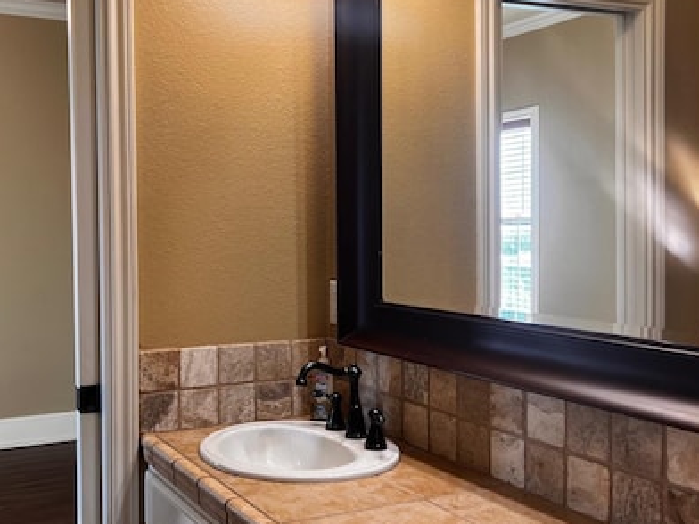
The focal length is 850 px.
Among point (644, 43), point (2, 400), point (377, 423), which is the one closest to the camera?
point (644, 43)

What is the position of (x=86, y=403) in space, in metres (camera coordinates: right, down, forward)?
(-0.62, 0.34, 1.96)

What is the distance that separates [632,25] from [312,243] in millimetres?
1032

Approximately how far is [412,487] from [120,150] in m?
1.00

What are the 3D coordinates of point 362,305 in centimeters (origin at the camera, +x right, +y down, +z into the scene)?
(3, 11, 209)

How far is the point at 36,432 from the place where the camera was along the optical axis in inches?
197

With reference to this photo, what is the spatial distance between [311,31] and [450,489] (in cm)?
121

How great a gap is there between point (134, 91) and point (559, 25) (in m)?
0.96

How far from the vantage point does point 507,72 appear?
171 cm

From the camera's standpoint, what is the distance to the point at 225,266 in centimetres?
209

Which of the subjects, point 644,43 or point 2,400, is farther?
point 2,400

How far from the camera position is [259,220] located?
2131 mm

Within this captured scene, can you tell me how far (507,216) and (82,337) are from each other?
3.33 ft

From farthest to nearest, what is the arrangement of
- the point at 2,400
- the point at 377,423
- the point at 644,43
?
the point at 2,400
the point at 377,423
the point at 644,43

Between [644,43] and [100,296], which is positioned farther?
[100,296]

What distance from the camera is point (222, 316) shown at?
2.09 metres

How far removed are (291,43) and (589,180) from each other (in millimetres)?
964

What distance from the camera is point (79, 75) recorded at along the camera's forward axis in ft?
6.38

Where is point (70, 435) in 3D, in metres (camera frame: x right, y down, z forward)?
(-1.73, 1.08, 5.15)

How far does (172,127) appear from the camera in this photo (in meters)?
2.01

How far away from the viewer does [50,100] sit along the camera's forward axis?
16.4 feet

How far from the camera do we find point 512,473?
5.31 feet

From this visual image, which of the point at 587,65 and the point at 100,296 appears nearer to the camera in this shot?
the point at 587,65
